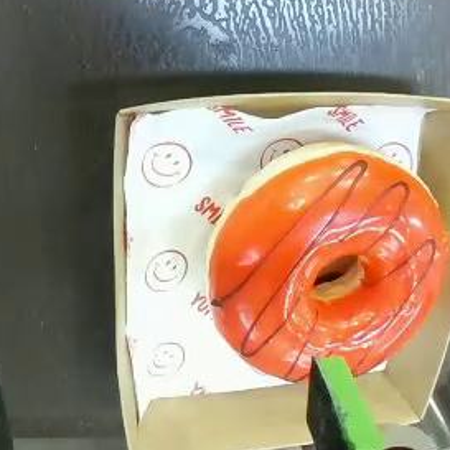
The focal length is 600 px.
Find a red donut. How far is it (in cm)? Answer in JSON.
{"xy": [332, 246], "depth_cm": 19.7}
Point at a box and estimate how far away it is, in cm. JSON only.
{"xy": [262, 419], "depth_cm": 24.7}
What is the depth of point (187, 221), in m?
0.22
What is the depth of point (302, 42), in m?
0.21
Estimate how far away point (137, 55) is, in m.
0.21
